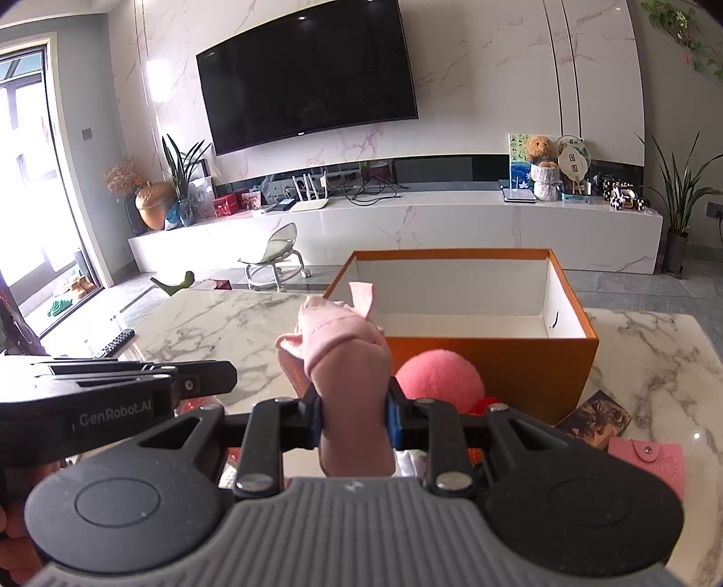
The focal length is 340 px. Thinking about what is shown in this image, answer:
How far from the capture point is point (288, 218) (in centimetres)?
168.4

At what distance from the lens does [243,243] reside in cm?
183.5

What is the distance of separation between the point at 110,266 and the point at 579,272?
3.17 meters

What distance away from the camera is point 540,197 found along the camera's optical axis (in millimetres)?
1325

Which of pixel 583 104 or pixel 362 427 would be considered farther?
pixel 583 104

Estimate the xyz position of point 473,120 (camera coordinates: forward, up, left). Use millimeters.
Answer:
(1369, 873, -561)

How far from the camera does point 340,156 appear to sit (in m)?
1.68

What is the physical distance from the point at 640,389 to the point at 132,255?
3.10 metres

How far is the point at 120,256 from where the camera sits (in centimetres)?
229.2

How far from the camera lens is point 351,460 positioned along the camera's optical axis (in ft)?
0.38

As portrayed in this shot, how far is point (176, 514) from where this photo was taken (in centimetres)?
4.3

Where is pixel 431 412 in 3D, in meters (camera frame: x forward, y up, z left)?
(0.093, -0.031, -0.022)

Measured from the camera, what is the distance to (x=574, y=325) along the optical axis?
1.009 ft

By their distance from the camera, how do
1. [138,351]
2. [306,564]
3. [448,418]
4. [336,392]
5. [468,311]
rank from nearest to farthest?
[306,564] < [448,418] < [336,392] < [468,311] < [138,351]

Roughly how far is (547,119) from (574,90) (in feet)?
0.73

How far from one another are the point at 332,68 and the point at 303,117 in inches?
11.72

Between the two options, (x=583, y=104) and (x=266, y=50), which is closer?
(x=583, y=104)

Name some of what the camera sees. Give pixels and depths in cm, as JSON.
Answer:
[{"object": "orange box", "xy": [519, 365], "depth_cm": 28.0}]
